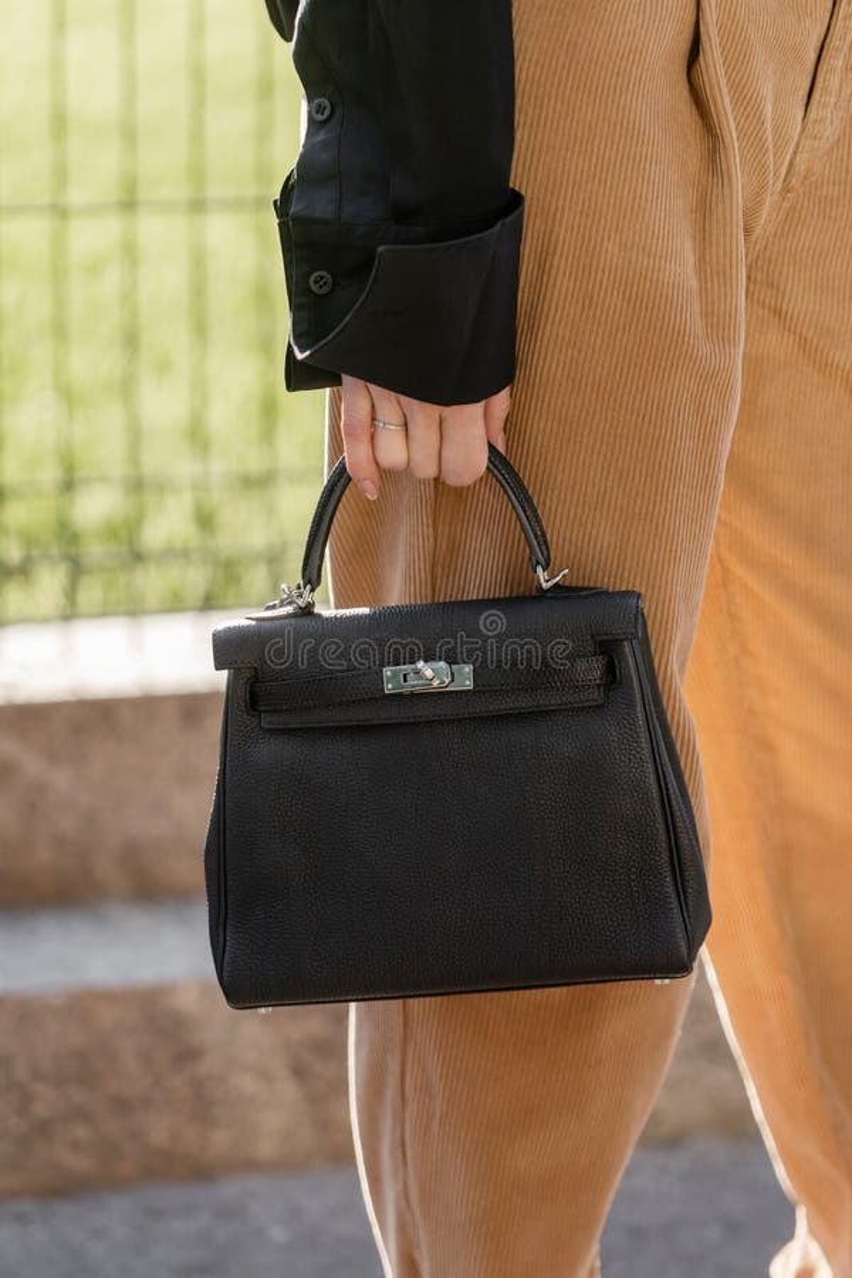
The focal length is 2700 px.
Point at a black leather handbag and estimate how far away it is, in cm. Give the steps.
Location: (448, 794)
Edges: (213, 798), (686, 794)
Span in pixels = sqrt((686 - 213)**2 + (798 - 794)**2) = 473 px
True span ~ 25.6 cm
Depth = focal length * true span / span in pixels = 2700 * 25.6 / 473 = 146.1 cm
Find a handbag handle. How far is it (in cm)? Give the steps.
Location: (499, 474)
Edges: (308, 528), (538, 514)
Span in pixels = sqrt((538 - 308)**2 + (528 - 514)**2) = 230 px
True span ~ 12.5 cm
Depth = focal length * true span / span in pixels = 2700 * 12.5 / 230 = 146.7 cm
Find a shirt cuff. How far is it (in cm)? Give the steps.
Location: (403, 303)
Edges: (287, 291), (514, 314)
Span in pixels = sqrt((514 - 287)**2 + (314 - 291)**2) = 228 px
True span ~ 12.0 cm
Depth = focal length * true span / span in pixels = 2700 * 12.0 / 228 = 142.1 cm
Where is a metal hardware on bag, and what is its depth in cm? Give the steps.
Location: (428, 678)
Edges: (385, 678), (472, 676)
Span in pixels = sqrt((472 - 385)**2 + (678 - 676)**2) = 87 px
True span ~ 4.7 cm
Depth = focal length * true span / span in pixels = 2700 * 4.7 / 87 = 145.9 cm
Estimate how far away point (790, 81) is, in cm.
149.8
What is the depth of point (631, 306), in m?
1.454
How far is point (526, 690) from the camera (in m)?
1.460
